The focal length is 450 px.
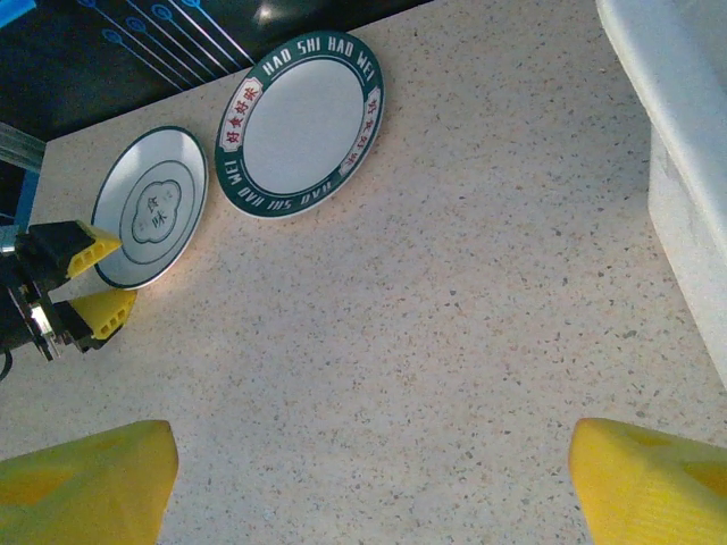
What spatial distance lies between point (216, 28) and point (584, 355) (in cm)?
42.5

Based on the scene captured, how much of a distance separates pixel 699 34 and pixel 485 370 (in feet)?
0.70

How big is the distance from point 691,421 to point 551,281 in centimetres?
10.3

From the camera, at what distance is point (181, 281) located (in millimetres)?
437

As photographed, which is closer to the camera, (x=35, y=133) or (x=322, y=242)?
(x=322, y=242)

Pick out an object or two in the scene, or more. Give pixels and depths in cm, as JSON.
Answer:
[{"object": "central motif", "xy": [150, 207], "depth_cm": 47.7}, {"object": "white plastic bin", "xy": [682, 172], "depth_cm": 10.6}]

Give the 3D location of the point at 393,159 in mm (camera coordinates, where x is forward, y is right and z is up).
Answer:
(354, 23, 94)

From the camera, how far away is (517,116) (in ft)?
1.03

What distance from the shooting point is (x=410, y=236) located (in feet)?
1.09

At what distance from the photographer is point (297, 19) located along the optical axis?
0.41 m

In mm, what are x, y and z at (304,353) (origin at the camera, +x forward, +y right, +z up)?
(352, -47, -60)

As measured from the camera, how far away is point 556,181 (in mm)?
292

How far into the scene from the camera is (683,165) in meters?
0.10

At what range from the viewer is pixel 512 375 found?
0.28 meters

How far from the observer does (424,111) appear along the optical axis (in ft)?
1.15

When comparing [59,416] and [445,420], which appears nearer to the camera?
[445,420]

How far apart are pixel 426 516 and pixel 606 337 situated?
15.7 centimetres

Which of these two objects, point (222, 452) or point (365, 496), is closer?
point (365, 496)
